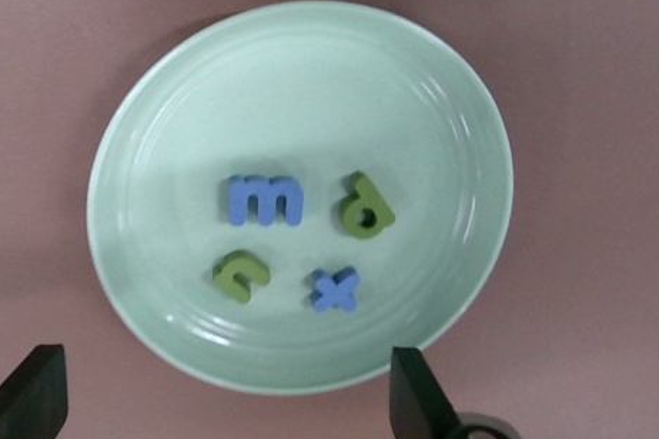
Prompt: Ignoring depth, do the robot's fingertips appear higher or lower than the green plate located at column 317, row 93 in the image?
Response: In the image, the robot's fingertips appear lower than the green plate located at column 317, row 93.

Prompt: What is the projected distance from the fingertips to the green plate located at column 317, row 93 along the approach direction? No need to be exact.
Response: 4 inches or so.

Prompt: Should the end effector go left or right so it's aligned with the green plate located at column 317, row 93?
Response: The green plate located at column 317, row 93? right.

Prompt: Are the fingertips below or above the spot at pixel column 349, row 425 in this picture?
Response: In the picture, the fingertips are above the spot at pixel column 349, row 425.

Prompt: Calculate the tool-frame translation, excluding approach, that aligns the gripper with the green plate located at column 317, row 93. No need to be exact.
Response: It's 1 inch to the right and 4 inches up in the gripper's frame.

